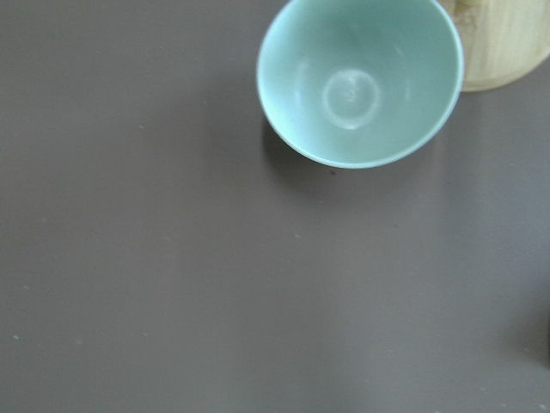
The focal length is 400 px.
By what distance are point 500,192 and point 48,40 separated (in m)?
0.403

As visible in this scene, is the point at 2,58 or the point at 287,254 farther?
the point at 2,58

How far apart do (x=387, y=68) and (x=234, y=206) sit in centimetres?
16.0

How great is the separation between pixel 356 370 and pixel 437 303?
0.082m

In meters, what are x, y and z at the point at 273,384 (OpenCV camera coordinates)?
(-0.002, 0.143, 0.317)

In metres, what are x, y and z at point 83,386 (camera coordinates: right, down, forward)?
(-0.163, 0.154, 0.336)

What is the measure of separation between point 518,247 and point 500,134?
0.086 m

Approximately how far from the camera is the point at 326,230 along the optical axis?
31.7 centimetres

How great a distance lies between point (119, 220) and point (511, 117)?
32.5cm

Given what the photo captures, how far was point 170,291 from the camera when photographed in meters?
0.331

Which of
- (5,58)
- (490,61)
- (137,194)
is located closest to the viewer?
(490,61)

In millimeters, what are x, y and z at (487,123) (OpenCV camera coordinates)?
(163, -63, 305)

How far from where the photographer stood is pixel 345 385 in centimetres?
31.0

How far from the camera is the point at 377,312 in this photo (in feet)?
1.015

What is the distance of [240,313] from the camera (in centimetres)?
32.3

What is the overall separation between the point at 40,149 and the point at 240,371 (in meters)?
0.259

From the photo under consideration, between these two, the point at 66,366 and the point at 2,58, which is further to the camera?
the point at 2,58

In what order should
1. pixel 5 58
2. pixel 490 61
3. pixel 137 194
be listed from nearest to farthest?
pixel 490 61 < pixel 137 194 < pixel 5 58

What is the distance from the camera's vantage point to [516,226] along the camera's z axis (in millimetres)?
299

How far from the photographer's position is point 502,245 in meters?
0.300

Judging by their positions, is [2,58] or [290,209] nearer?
[290,209]

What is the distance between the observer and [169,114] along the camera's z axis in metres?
0.338

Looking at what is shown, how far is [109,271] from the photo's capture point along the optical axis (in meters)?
0.338
